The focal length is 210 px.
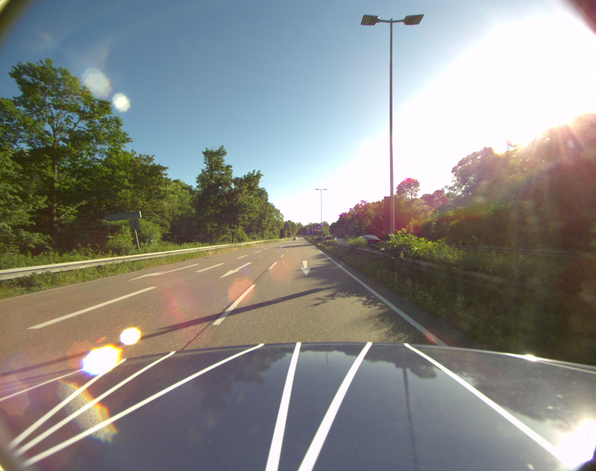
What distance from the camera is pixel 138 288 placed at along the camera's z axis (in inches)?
296

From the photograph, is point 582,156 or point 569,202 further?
point 569,202

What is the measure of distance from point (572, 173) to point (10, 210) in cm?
3500

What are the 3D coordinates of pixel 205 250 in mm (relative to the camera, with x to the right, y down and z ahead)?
(-8540, 1134, 19161)

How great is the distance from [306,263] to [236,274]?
4529 millimetres

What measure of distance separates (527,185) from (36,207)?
37856mm

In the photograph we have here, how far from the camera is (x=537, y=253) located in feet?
38.6

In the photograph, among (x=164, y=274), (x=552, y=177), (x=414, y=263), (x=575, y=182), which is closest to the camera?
(x=414, y=263)

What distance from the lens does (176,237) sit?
25.5m

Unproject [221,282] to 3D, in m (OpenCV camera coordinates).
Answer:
(-2.95, 1.71, 7.96)

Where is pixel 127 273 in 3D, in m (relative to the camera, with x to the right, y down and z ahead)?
(-8.36, 1.75, 10.16)

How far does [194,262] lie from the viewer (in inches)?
580

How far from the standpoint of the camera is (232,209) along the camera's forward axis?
90.8 ft

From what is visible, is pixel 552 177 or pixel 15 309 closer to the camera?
pixel 15 309

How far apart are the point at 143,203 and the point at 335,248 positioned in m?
26.1

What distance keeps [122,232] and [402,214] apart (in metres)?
38.6

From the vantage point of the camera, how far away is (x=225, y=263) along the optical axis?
13869 mm

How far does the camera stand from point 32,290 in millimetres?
6591

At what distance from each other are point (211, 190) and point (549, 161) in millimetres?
32320

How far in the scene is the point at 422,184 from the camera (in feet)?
188

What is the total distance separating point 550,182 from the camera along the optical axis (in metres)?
13.0

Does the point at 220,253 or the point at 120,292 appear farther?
the point at 220,253

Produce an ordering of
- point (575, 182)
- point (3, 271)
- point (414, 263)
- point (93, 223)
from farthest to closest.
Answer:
1. point (93, 223)
2. point (575, 182)
3. point (3, 271)
4. point (414, 263)
